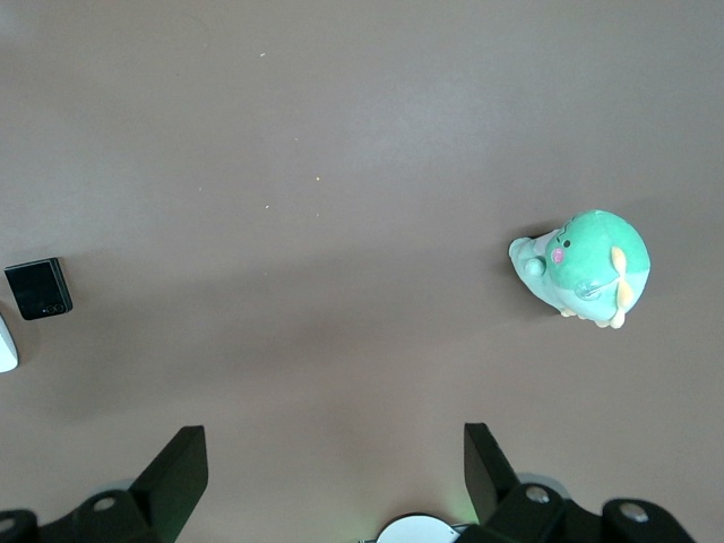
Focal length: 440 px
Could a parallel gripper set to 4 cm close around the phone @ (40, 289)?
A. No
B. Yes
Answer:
A
